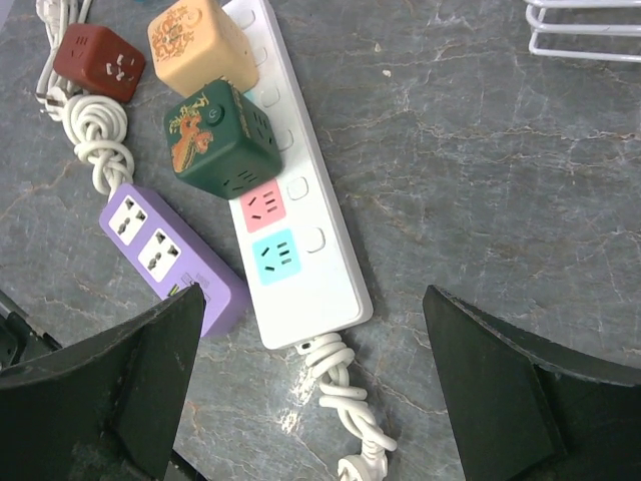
**Question:** How far past the fingertips, in the pointing direction, is the green plug at 221,140 in millimetres?
**Answer:** 126mm

**Question:** how much to nudge the hand left or right for the red plug at 94,57
Report lengths in millimetres.
**Answer:** left: 214mm

**Question:** Check the distance from my fingertips to the white power strip at 307,290. Report lengths in millimetres.
**Answer:** 119mm

**Question:** Give the along-axis distance from the fingertip plane to the red plug at 94,57. Report lengths in millimetres.
**Answer:** 301mm

